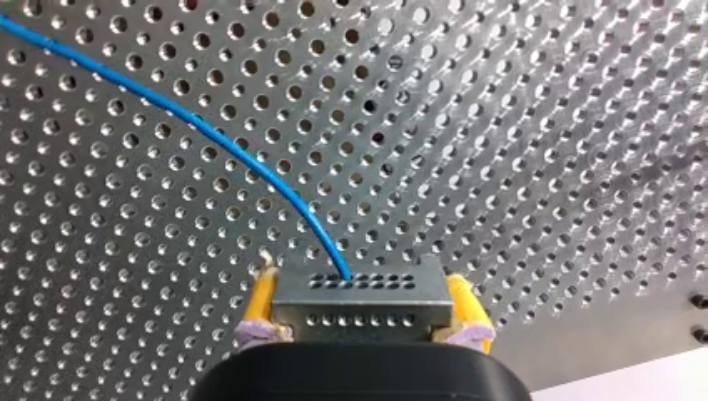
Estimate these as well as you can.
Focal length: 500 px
Prompt: Could you estimate how much farther the point at (511,286) is from the camera than the point at (403,299)? Answer in cm. No need to be exact.
Response: 23 cm.

Prompt: How do the point at (642,385) and the point at (45,294) compare, which is closer to the camera?
Response: The point at (45,294).

Prompt: What's the length of the vector from the point at (468,42) to the point at (45,294)? Answer in cm. No need to be exact.
Response: 31 cm.

Prompt: What's the camera depth reading for the point at (101,264)? Answer in cm. No need to be exact.
Response: 33 cm.

Prompt: For this image, is the point at (616,221) less than 20 cm away from the camera?
Response: No.

Prompt: What's the 3D distance the point at (403,299) to the point at (101,264)? Answer in cm. No need to be exact.
Response: 27 cm.

Prompt: Can you measure the point at (511,286) to the point at (642,385)? Answer in cm. No need to be exact.
Response: 14 cm.

